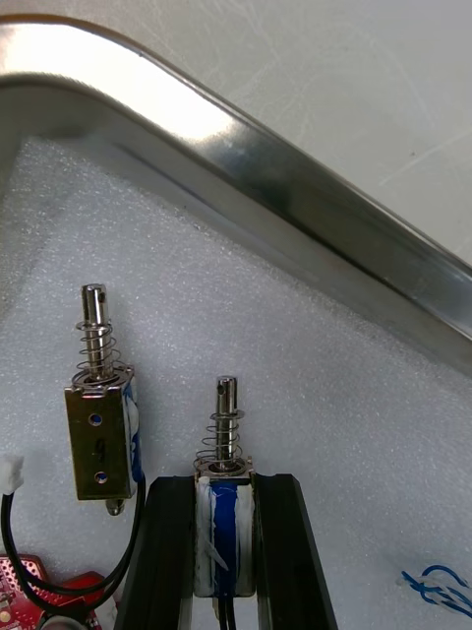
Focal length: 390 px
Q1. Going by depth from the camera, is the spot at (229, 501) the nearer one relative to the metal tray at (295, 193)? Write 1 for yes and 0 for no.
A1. 0

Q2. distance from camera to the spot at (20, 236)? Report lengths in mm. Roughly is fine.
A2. 98

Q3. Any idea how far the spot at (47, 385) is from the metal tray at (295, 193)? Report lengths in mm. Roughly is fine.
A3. 82

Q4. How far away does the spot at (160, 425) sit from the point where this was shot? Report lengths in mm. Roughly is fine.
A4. 109

